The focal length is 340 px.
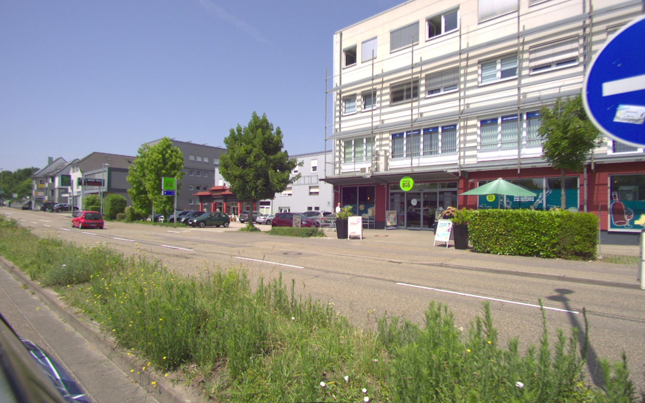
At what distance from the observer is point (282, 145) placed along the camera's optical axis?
21.7 m

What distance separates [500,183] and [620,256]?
515cm

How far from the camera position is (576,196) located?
15.3 meters

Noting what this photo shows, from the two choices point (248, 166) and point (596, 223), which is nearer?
point (596, 223)

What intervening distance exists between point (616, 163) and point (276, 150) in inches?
673

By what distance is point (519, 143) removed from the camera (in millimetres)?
17220

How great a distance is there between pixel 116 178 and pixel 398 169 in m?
49.4

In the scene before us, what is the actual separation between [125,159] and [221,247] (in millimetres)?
74218

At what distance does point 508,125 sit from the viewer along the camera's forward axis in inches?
693

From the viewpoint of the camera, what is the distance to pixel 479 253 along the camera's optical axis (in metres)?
12.0

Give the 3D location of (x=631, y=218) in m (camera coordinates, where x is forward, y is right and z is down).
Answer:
(14.11, 13.22, 0.74)

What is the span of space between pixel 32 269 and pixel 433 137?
19.2m

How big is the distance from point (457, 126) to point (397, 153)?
162 inches

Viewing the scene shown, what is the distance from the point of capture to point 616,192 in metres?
14.5

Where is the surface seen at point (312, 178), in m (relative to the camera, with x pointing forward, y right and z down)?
(44.71, -0.62, -2.84)

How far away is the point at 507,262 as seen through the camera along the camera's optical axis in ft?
33.4

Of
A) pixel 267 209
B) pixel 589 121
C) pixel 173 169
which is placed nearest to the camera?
pixel 589 121

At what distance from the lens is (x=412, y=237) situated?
17164 millimetres

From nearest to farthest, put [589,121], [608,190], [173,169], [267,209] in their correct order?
[589,121], [608,190], [173,169], [267,209]

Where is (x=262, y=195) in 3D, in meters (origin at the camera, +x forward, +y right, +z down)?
(20.56, -3.39, -0.29)

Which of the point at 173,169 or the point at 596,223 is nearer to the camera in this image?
the point at 596,223

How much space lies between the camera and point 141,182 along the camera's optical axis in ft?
107

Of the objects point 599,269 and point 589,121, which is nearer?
point 599,269
